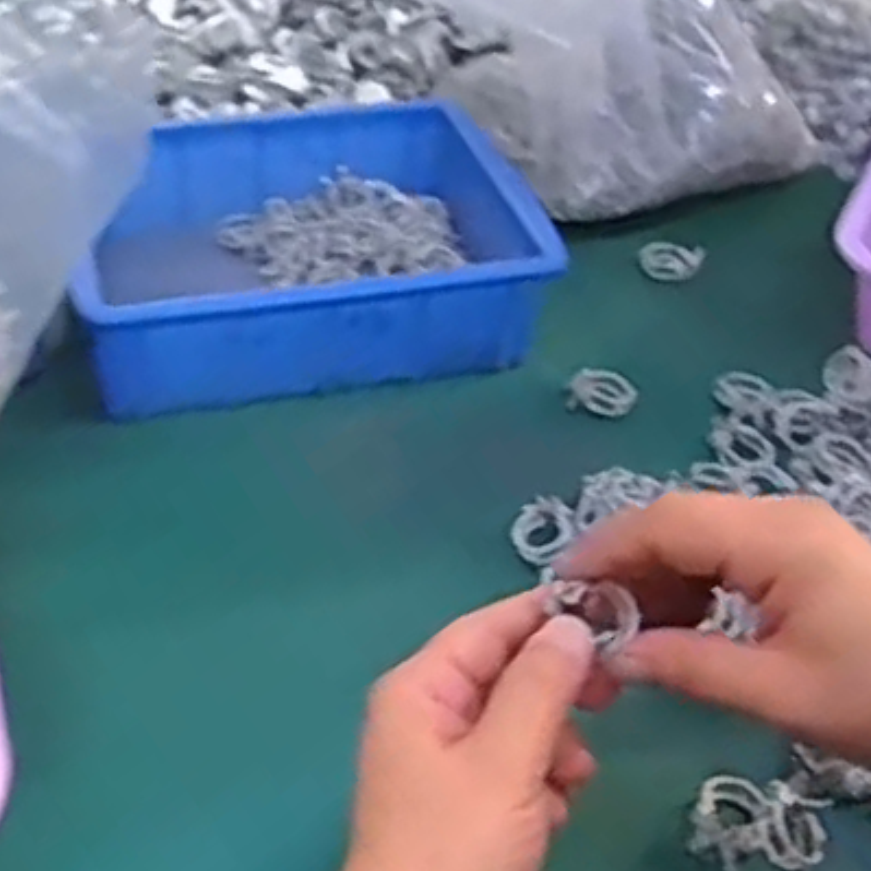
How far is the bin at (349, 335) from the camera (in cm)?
68.4
